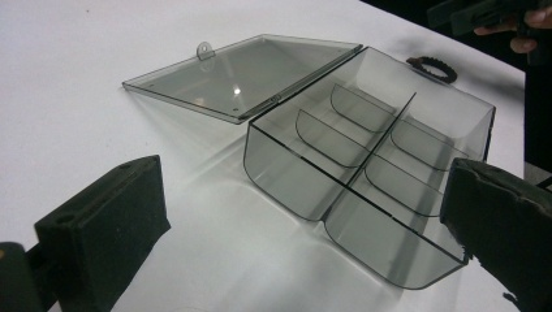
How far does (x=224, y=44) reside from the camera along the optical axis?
0.310 meters

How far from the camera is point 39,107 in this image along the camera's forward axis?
0.634 feet

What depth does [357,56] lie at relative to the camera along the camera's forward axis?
0.843 ft

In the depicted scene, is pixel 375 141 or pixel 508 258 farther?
pixel 375 141

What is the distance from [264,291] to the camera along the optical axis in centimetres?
14.0

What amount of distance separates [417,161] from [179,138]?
0.191 metres

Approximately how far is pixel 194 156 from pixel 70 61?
0.485 feet

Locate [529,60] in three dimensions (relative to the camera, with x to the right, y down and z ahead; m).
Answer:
(0.309, -0.117, 0.343)

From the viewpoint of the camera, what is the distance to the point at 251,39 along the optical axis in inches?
13.06

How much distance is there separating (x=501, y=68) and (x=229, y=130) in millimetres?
469

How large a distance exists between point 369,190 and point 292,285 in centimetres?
9.1

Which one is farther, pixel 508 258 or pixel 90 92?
pixel 90 92

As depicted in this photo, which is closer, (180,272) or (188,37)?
(180,272)

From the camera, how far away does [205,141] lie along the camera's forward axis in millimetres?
203

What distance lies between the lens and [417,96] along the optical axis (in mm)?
270

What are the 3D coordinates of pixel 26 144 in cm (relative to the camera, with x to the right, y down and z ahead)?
(-15.1, -0.7, 17.0)

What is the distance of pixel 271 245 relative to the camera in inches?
6.22

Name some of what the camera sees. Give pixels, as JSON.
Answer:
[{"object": "box", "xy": [365, 189]}]
